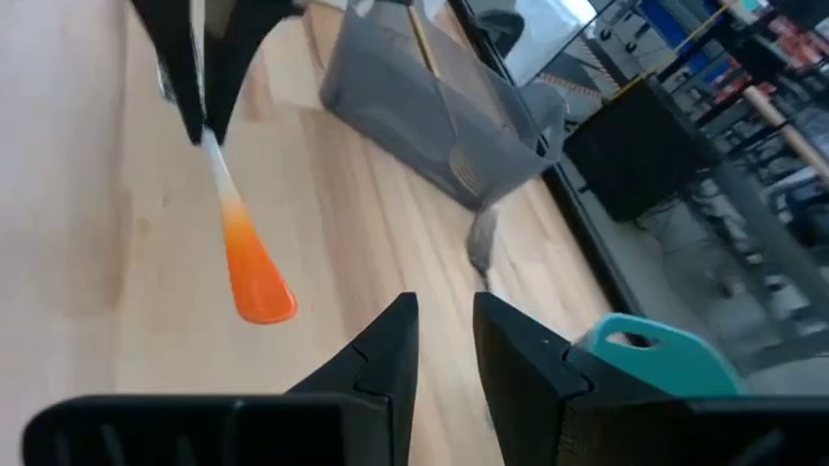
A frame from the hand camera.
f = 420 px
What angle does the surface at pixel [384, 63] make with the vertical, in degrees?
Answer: 2
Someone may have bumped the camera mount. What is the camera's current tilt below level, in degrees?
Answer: 44
